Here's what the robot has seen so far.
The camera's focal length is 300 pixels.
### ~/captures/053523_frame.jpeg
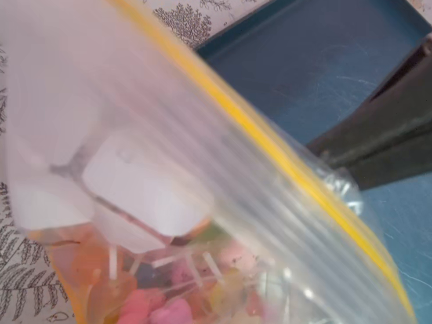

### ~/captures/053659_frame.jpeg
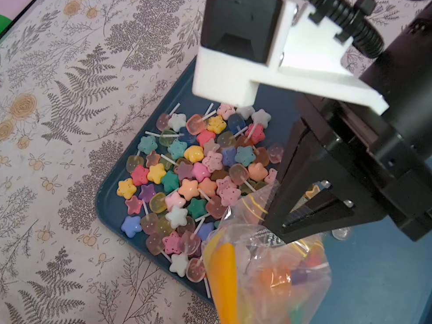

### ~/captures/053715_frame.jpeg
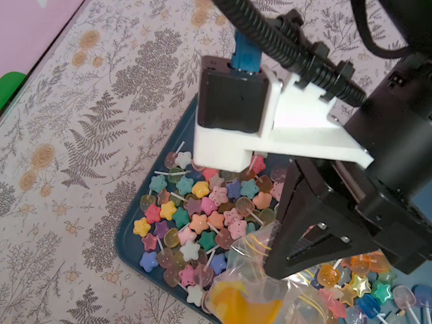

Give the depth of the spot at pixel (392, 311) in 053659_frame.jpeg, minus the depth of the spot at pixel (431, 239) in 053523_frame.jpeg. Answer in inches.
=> 2.6 inches
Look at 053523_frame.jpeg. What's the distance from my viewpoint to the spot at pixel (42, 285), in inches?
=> 6.5 inches
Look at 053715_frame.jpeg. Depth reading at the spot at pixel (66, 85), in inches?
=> 21.1 inches
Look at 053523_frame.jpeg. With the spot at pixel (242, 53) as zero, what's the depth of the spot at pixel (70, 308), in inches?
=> -3.0 inches
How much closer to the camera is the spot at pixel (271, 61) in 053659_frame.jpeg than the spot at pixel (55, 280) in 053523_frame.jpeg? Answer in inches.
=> 1.5 inches
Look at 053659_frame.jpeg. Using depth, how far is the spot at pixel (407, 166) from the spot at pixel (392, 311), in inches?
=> 8.6 inches
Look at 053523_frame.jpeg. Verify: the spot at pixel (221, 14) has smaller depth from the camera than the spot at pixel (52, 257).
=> nope
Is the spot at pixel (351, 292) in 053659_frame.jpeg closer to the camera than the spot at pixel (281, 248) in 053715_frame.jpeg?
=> nope
